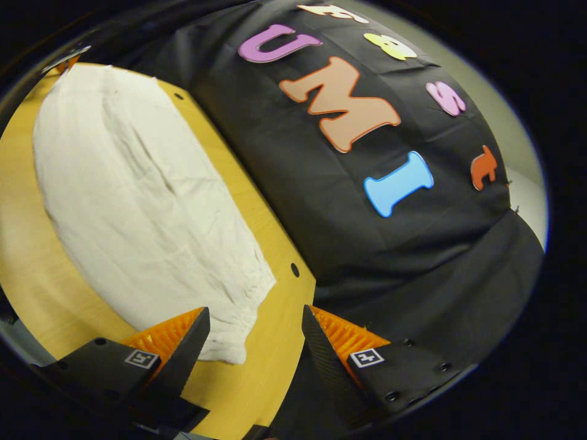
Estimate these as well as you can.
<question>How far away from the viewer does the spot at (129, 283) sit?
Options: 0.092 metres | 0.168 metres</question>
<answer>0.168 metres</answer>
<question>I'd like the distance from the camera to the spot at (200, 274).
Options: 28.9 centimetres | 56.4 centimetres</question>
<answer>28.9 centimetres</answer>
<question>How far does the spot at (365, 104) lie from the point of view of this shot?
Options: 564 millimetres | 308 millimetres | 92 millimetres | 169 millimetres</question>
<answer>564 millimetres</answer>
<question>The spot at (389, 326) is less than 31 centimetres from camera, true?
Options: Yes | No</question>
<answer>No</answer>
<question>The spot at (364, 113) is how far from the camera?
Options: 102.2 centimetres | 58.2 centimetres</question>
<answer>58.2 centimetres</answer>
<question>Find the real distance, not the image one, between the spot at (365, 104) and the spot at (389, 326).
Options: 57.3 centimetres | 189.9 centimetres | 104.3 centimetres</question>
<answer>104.3 centimetres</answer>
